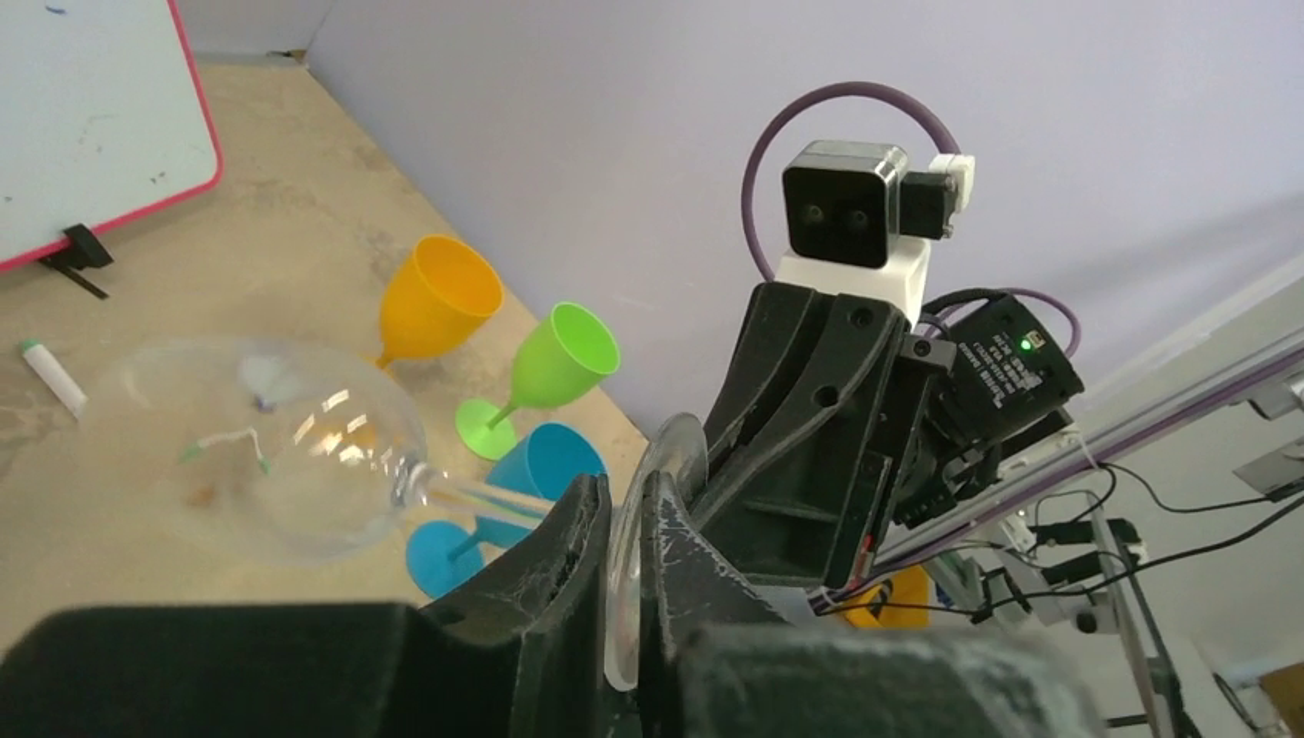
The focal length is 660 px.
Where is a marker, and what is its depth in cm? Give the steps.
Position in the image: (39, 357)
Opposite edges: (24, 341), (82, 408)
Size in pixels = sqrt((82 - 24)**2 + (408 - 341)**2) = 89 px
True size ~ 5.6 cm
Depth = focal length * true size / size in pixels = 660 * 5.6 / 89 = 41.5 cm
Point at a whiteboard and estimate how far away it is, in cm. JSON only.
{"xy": [111, 152], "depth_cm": 48.2}
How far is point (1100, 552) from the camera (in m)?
0.867
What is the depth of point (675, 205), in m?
0.821
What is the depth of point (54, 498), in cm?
39.6
